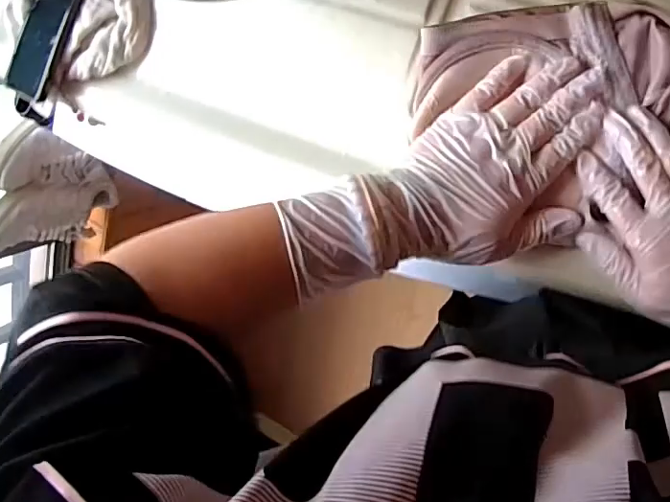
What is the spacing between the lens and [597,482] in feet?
0.555

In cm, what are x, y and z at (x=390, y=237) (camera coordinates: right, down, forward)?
(3.3, -0.8, 34.9)

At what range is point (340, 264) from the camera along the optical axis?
345 mm

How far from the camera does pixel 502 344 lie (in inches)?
14.72

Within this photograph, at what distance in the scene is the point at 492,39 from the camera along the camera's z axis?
0.375 m

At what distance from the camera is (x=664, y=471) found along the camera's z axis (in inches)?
7.01

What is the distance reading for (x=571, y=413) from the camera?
0.212 metres

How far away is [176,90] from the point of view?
1.558 feet

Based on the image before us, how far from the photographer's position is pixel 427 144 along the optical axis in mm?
381

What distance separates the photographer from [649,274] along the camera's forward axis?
0.340 meters
